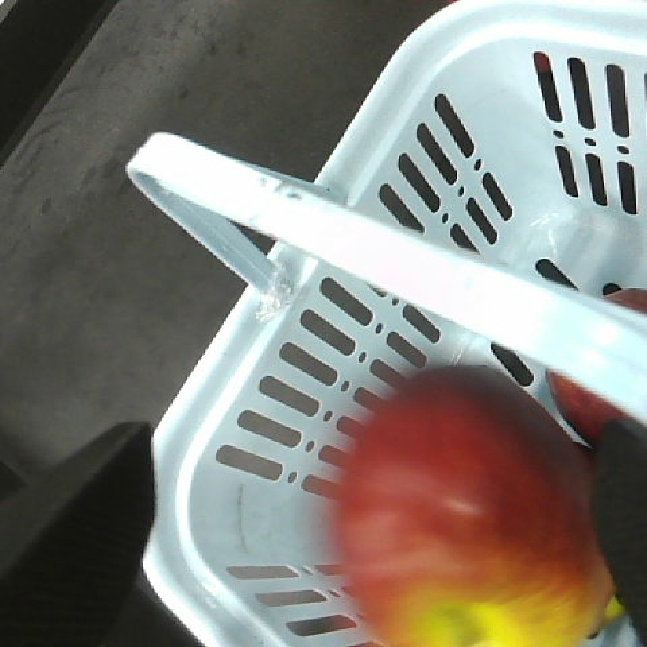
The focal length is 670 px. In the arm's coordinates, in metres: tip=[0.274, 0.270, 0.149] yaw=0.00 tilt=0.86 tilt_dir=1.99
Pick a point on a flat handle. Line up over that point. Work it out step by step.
Flat handle: pixel (485, 312)
Where the gripper would land: (480, 512)
Error right in the image ≈ 0.021 m
Error up in the image ≈ 0.028 m
Image right, in the arm's axes = (cos(yaw), sin(yaw)) = (cos(0.00), sin(0.00)) = (1.000, 0.000)
Image up, in the arm's axes = (-sin(yaw), cos(yaw)) = (0.000, 1.000)
Move = error right × image right + error up × image up = 0.021 × (1.000, 0.000) + 0.028 × (0.000, 1.000) = (0.021, 0.028) m
New position = tip + move = (0.274, 0.270) + (0.021, 0.028) = (0.295, 0.298) m
Length of the move = √(0.021² + 0.028²) = 0.035 m
Already lined up (within 0.02 m)? 0.035 ≥ 0.02, so no
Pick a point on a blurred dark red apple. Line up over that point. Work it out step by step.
Blurred dark red apple: pixel (465, 519)
Where the gripper would land: (480, 512)
Error right in the image ≈ -0.003 m
Error up in the image ≈ -0.002 m
Image right, in the arm's axes = (cos(yaw), sin(yaw)) = (cos(0.00), sin(0.00)) = (1.000, 0.000)
Image up, in the arm's axes = (-sin(yaw), cos(yaw)) = (0.000, 1.000)
Move = error right × image right + error up × image up = -0.003 × (1.000, 0.000) + (-0.002) × (0.000, 1.000) = (-0.003, -0.002) m
New position = tip + move = (0.274, 0.270) + (-0.003, -0.002) = (0.271, 0.268) m
Length of the move = √((-0.003)² + (-0.002)²) = 0.004 m
Already lined up (within 0.02 m)? 0.004 < 0.02, so yes
